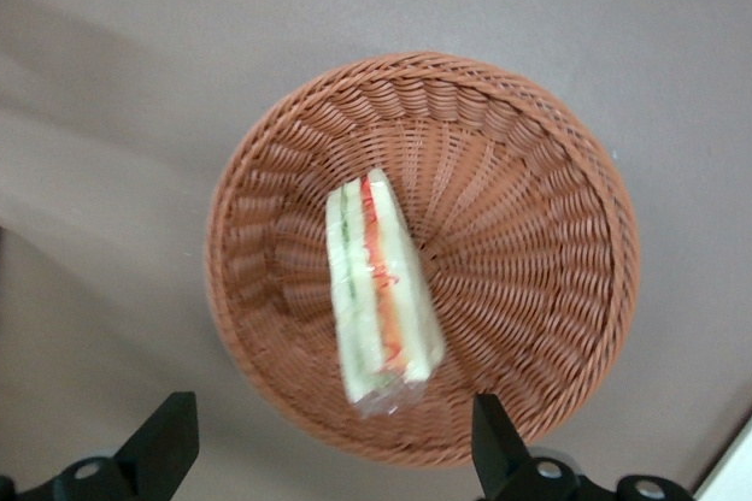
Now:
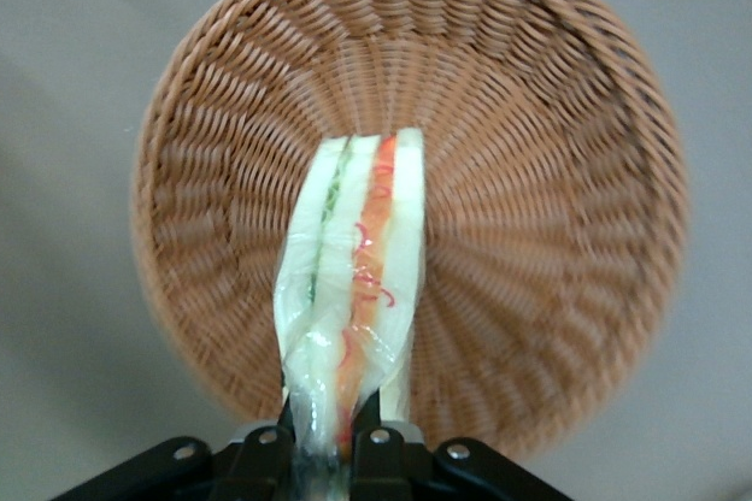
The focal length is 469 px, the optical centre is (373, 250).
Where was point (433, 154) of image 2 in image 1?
[426, 206]
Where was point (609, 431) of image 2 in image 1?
[632, 372]
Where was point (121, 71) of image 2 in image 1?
[172, 211]
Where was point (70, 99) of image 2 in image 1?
[141, 242]
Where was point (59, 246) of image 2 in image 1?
[166, 352]
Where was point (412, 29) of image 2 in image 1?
[381, 119]
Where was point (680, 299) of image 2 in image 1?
[655, 255]
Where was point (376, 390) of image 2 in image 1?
moved
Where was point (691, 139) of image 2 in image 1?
[623, 132]
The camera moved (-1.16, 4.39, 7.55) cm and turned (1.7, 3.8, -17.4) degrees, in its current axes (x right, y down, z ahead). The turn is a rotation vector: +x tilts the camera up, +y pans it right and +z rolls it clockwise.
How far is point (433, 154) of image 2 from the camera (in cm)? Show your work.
In image 1: (426, 206)
Lens distortion: small
With the camera's turn undone = (426, 206) rotated by (-1.7, -3.8, 17.4) degrees = (404, 233)
Disparity in y = 233 - 154 = 79 px
Pixels from centre = 233 - 250 = -17 px
Depth = (focal length * move down - pixels from centre * move ahead) / disparity = (469 * 4.39 - (-17) * 7.55) / 79 = (2058.91 - (-128.35)) / 79 = 2187.26 / 79 = 27.7 cm
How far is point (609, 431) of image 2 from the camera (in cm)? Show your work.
In image 1: (632, 372)
Lens distortion: small
With the camera's turn undone = (632, 372) rotated by (-1.7, -3.8, 17.4) degrees = (547, 449)
Disparity in x = 547 - 609 = -62 px
Pixels from centre = 547 - 373 = 174 px
Depth = (focal length * move right - pixels from centre * move ahead) / disparity = (469 * (-1.16) - 174 * 7.55) / (-62) = (-544.04 - 1313.7) / (-62) = -1857.74 / (-62) = 30.0 cm
